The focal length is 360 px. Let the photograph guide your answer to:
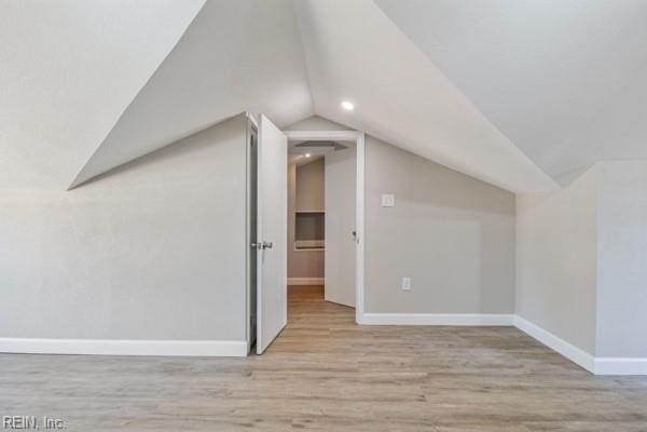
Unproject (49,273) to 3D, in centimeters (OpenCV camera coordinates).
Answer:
(-213, 45, 281)

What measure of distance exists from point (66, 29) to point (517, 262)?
3.81 metres

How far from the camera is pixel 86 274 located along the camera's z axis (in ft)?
9.23

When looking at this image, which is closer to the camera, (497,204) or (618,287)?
(618,287)

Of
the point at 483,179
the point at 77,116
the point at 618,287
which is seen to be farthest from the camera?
the point at 483,179

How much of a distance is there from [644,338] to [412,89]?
2.30 m

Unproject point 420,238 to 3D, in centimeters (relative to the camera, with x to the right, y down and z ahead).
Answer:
(98, 22, 367)

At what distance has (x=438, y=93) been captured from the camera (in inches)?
84.1

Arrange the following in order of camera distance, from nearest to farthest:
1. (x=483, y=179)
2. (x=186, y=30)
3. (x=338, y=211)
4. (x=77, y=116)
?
1. (x=186, y=30)
2. (x=77, y=116)
3. (x=483, y=179)
4. (x=338, y=211)

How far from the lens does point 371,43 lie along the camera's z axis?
1.98 metres

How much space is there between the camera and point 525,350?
290cm

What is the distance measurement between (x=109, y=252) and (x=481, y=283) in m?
3.35

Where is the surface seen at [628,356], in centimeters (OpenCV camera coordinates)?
(206, 95, 246)

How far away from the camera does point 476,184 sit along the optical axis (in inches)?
143

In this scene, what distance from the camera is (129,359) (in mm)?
2723

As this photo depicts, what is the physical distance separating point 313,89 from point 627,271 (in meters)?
2.64

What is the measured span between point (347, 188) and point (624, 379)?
310 centimetres

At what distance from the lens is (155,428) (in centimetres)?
183

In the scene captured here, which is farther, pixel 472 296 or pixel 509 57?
pixel 472 296

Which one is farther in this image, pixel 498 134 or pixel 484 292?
pixel 484 292

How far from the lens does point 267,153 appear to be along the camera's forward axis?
2959mm

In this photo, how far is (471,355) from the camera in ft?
9.14

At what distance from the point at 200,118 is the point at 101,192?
102cm
